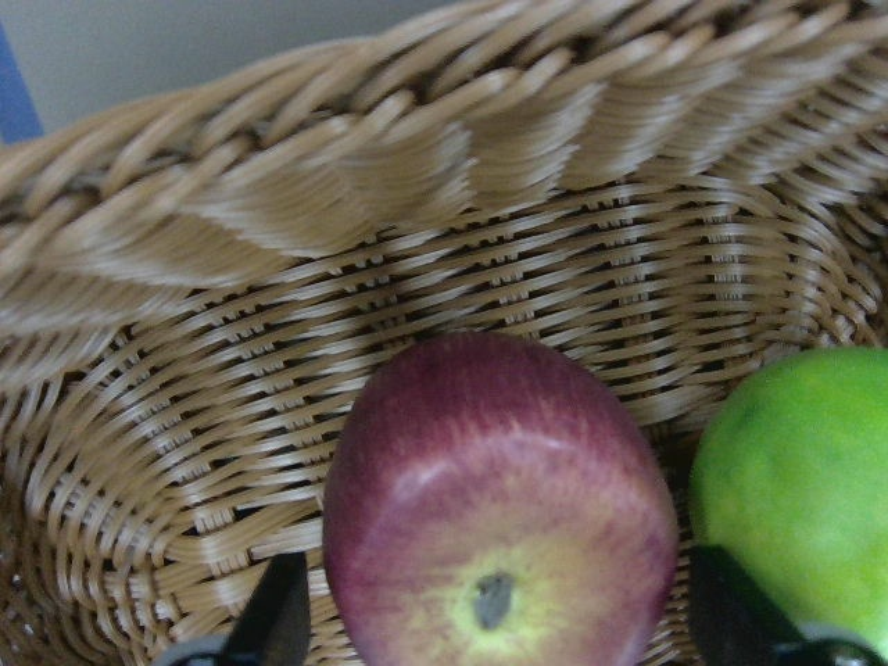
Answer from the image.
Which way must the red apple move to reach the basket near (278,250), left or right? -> left
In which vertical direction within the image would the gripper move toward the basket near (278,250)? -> up
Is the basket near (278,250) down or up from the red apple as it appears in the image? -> up
